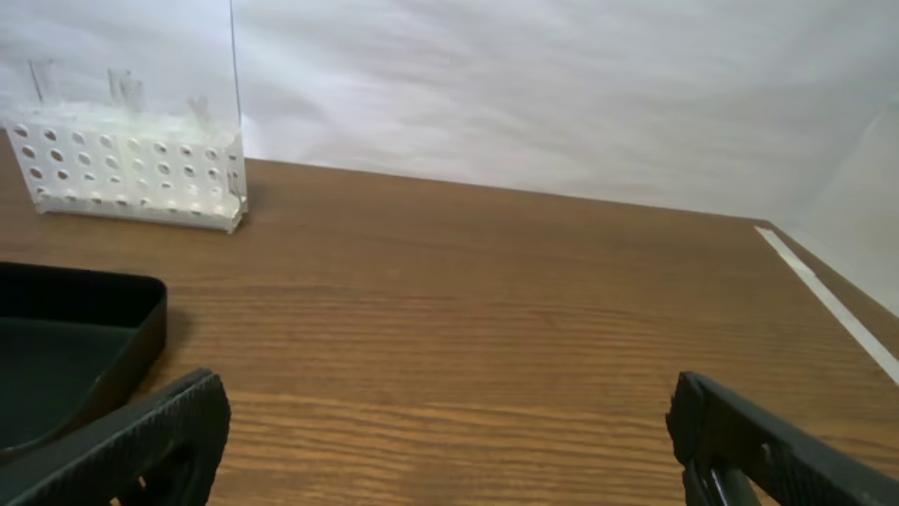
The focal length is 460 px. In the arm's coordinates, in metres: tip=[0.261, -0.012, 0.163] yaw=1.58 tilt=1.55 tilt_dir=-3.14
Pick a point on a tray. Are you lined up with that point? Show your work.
Tray: pixel (56, 353)
Going straight down, the gripper lands: below the image
Offset right in the image ≈ -0.239 m
Offset up in the image ≈ 0.155 m
Image right, in the arm's axes = (cos(yaw), sin(yaw)) = (cos(1.58), sin(1.58)) = (-0.009, 1.000)
Image up, in the arm's axes = (-sin(yaw), cos(yaw)) = (-1.000, -0.009)
Move = offset right * image right + offset up * image up = -0.239 * (-0.009, 1.000) + 0.155 * (-1.000, -0.009) = (-0.153, -0.240) m
New position = tip + move = (0.261, -0.012) + (-0.153, -0.240) = (0.108, -0.252) m
Length of the move = sqrt((-0.153)^2 + (-0.240)^2) = 0.285 m
Lined up (within 0.02 m)? 0.285 >= 0.02, so no
